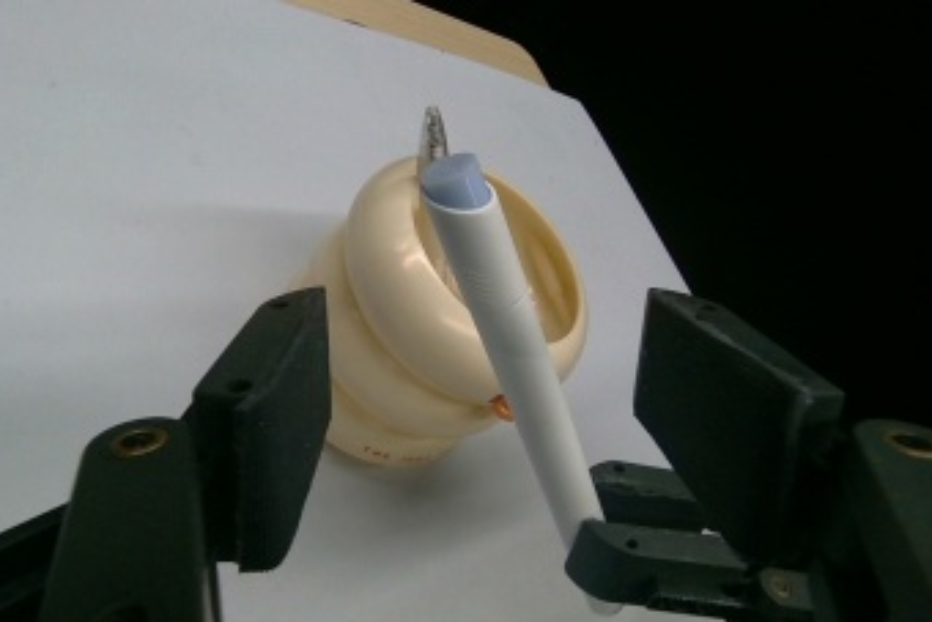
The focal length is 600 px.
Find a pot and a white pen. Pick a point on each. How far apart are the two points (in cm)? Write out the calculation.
Pot: pixel (412, 357), depth ≈ 19.1 cm
White pen: pixel (508, 341), depth ≈ 11.9 cm
Difference in the image plane ≈ 2.4 cm
Depth difference = 19.1 − 11.9 = 7.2 cm
Total distance = √(difference in the image plane² + depth difference²) = √(2.4² + 7.2²) = 7.6 cm
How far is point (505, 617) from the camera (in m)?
0.257
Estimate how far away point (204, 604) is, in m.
0.050
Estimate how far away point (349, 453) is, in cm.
24.0
